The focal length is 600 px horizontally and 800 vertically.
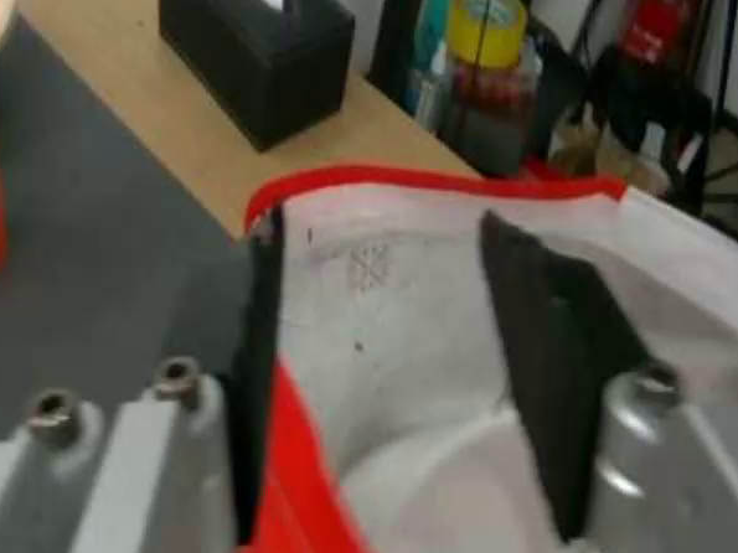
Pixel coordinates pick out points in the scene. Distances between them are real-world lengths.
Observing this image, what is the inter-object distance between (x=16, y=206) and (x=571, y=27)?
1.56m

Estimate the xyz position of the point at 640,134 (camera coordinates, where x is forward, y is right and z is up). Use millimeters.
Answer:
(1950, 865, 342)

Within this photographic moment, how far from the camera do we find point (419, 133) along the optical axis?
743 mm

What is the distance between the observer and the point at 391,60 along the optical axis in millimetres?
898

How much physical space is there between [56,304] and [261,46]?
0.867ft

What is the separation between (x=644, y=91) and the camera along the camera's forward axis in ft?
6.83

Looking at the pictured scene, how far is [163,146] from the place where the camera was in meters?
0.63

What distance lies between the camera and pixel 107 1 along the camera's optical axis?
0.73m

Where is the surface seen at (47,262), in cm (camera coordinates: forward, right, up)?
(51.4, -28.2, 1.0)

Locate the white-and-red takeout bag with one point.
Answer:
[391, 283]

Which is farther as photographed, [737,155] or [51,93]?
[737,155]

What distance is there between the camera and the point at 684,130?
2093 millimetres

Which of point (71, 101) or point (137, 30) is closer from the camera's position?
point (71, 101)

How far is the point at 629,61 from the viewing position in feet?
7.00

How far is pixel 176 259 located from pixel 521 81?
2.064 feet

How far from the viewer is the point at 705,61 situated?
2598 mm

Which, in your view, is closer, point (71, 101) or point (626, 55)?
point (71, 101)

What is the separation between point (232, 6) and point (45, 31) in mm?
241
